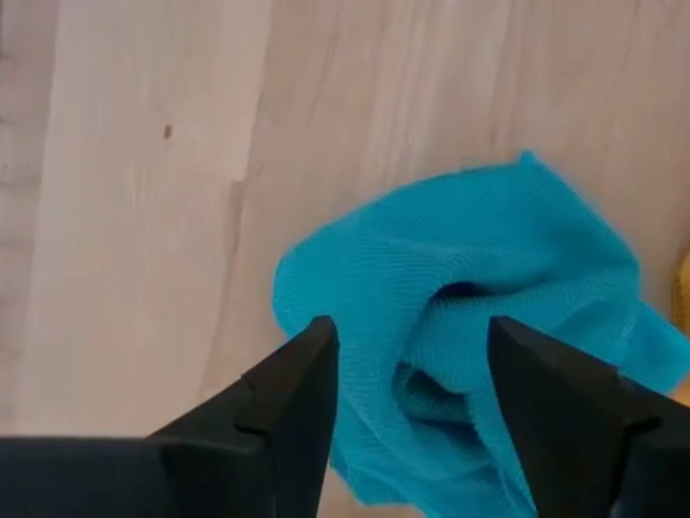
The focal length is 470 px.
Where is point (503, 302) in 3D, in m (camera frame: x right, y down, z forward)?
(0.050, 0.014, 0.143)

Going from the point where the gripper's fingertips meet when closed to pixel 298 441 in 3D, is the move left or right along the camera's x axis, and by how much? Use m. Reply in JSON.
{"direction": "left", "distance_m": 0.023}

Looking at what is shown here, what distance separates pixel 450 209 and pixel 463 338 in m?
0.048

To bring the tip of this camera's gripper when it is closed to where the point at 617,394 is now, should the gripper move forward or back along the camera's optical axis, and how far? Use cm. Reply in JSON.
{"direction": "back", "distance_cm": 4.4}

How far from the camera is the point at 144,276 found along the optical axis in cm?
20.9

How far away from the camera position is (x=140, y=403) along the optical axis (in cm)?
21.3

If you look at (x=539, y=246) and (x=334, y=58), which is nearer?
(x=539, y=246)

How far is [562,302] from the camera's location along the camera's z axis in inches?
5.66

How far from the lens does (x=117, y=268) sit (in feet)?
0.689

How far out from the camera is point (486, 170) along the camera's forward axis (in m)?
0.168

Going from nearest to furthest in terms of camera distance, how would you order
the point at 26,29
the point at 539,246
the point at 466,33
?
1. the point at 539,246
2. the point at 466,33
3. the point at 26,29

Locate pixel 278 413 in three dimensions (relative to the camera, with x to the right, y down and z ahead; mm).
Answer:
(-9, 21, 64)

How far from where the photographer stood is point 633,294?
15.1 cm

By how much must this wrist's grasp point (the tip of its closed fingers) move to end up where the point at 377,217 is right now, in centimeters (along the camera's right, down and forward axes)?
(-0.4, -3.4, 5.5)

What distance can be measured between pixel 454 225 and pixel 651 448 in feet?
0.379

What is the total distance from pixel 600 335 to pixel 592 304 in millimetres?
12

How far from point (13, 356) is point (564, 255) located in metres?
0.241

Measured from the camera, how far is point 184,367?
209 mm

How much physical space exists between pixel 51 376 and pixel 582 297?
22.7 cm

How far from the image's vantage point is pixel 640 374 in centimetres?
16.1

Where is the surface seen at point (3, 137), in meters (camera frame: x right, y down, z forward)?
(-0.151, -0.054, 0.213)

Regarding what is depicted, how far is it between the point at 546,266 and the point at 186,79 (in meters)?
0.163

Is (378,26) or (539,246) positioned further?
(378,26)

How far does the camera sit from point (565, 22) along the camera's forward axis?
17.8 centimetres

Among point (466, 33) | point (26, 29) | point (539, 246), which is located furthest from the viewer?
point (26, 29)

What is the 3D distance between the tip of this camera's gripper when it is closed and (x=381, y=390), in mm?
36

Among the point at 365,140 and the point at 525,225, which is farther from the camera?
the point at 365,140
